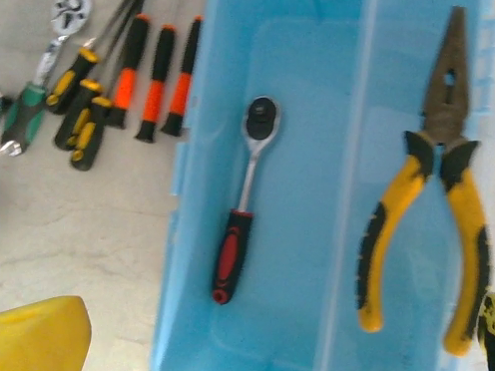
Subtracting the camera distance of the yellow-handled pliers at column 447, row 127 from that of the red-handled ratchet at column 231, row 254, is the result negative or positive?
positive

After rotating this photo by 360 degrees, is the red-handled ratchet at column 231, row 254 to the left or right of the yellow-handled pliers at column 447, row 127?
left

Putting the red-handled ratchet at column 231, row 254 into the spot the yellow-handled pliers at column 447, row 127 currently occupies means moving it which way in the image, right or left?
right

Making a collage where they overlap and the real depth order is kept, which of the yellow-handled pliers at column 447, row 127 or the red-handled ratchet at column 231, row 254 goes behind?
the red-handled ratchet

